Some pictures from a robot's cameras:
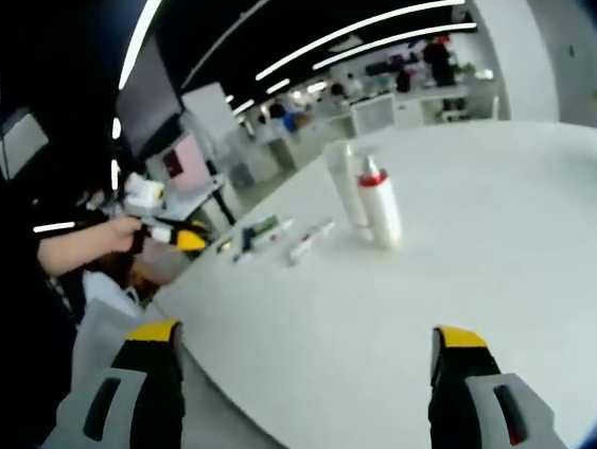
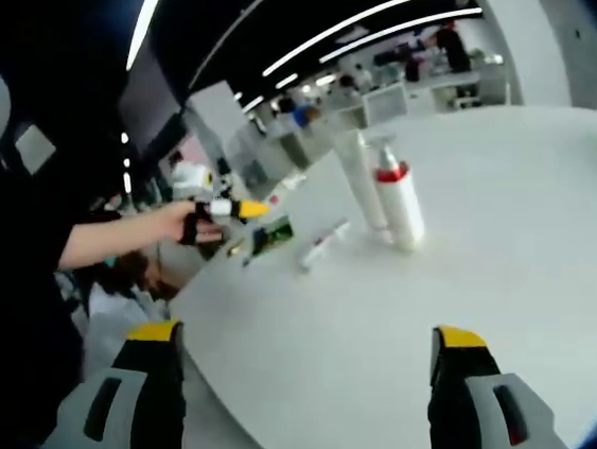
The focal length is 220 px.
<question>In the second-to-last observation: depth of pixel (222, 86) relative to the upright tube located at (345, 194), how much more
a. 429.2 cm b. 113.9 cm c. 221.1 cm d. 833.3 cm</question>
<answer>a</answer>
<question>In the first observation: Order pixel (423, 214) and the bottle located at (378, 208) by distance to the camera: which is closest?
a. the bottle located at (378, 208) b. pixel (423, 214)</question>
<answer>a</answer>
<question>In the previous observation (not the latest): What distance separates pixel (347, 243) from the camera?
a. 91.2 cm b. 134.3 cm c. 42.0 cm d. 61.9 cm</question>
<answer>c</answer>
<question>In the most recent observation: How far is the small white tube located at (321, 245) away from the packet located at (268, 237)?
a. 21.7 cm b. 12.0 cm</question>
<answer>a</answer>
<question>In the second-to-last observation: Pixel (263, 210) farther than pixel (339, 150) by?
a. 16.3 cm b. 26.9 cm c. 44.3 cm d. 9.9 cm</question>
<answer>c</answer>
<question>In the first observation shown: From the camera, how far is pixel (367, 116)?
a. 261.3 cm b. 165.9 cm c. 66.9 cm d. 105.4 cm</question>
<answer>b</answer>
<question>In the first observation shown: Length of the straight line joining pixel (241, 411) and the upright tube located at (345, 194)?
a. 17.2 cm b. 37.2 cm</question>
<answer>b</answer>
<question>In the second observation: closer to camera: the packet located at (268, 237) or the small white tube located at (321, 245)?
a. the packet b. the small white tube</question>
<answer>b</answer>
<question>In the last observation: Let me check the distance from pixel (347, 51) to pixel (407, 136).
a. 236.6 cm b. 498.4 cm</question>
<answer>b</answer>
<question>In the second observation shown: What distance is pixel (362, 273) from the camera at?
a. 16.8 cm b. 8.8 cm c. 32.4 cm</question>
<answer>c</answer>
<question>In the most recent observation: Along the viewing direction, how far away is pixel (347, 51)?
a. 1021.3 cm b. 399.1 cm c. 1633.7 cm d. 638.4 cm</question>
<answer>b</answer>
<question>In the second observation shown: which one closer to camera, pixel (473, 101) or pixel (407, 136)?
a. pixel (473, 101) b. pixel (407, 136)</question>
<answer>b</answer>
